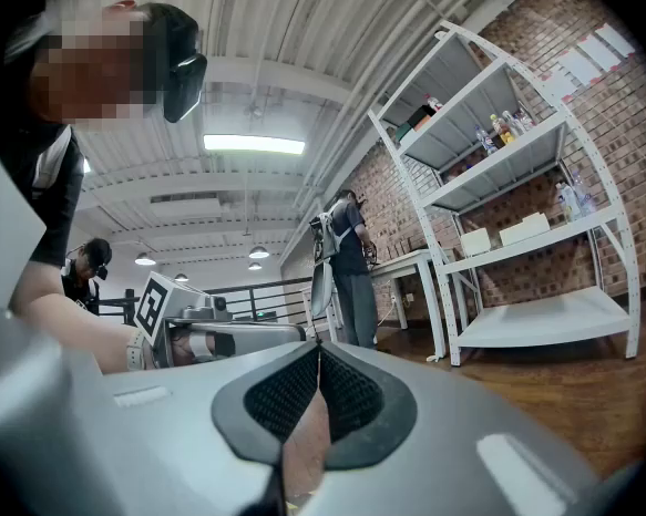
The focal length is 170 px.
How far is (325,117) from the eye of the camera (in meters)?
1.939

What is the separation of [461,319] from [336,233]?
1.283 metres

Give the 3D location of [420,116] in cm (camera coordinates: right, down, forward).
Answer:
(62.5, -91.7, 80.4)

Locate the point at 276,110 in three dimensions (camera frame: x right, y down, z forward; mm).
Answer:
(-588, -1870, 1686)

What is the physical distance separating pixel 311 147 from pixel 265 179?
96.9cm

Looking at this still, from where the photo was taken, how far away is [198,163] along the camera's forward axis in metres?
2.064

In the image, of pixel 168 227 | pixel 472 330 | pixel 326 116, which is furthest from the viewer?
pixel 168 227

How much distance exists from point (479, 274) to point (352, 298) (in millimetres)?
1061

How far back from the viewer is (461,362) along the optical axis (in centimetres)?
72.4

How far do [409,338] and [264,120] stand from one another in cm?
305.4

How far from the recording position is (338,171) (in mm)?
2808

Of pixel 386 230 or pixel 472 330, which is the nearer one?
pixel 472 330

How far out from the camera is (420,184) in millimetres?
1479

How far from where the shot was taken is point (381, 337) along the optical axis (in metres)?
1.666

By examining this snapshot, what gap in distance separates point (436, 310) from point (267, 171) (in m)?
3.129

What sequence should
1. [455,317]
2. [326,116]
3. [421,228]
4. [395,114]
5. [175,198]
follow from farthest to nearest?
[175,198] > [326,116] > [421,228] > [455,317] > [395,114]

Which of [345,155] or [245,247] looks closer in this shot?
[345,155]

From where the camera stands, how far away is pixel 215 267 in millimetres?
4530

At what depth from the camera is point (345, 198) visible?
1.486 m

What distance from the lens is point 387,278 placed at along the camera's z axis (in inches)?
54.33

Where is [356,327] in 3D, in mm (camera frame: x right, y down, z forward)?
(257, 537, 1228)

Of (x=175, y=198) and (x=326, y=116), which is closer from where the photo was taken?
(x=326, y=116)

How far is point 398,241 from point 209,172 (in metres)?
3.053
